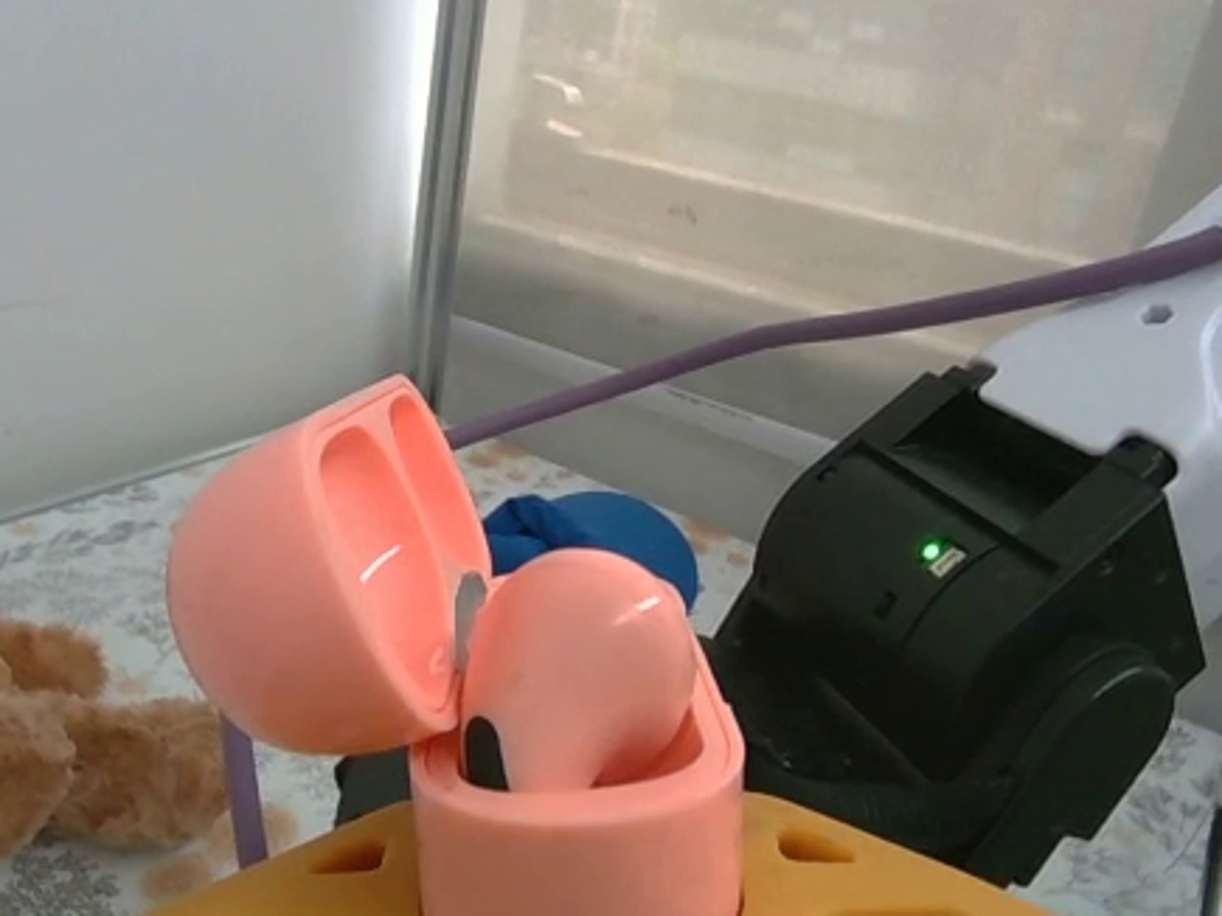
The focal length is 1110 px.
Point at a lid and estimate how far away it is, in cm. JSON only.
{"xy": [321, 560], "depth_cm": 6.3}
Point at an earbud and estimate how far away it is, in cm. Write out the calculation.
Pixel: (582, 658)
Edge pixels: (467, 670), (695, 670)
Span in the image = 695 - 467 = 228 px
True span ≈ 1.4 cm
Depth = focal length * true span / span in the image = 1110 * 1.4 / 228 = 6.8 cm
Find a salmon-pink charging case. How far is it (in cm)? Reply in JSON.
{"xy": [582, 911], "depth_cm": 6.2}
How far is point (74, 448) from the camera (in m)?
0.816
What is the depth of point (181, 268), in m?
0.842
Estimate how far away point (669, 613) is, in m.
0.071
